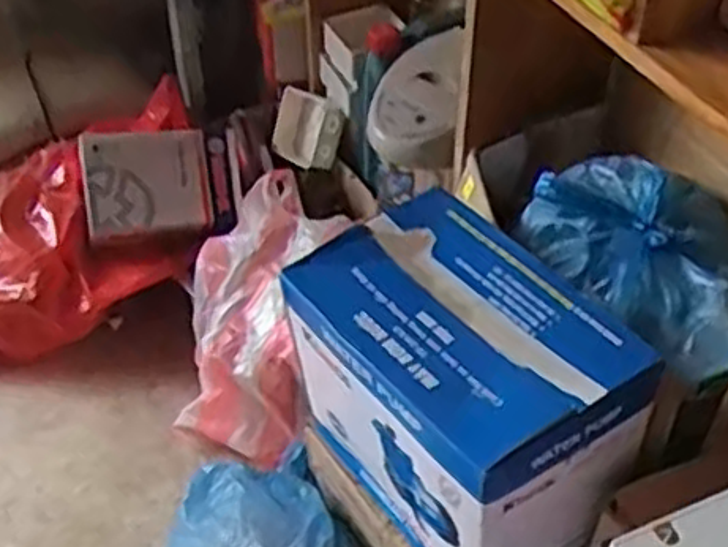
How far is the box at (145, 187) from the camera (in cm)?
142.2
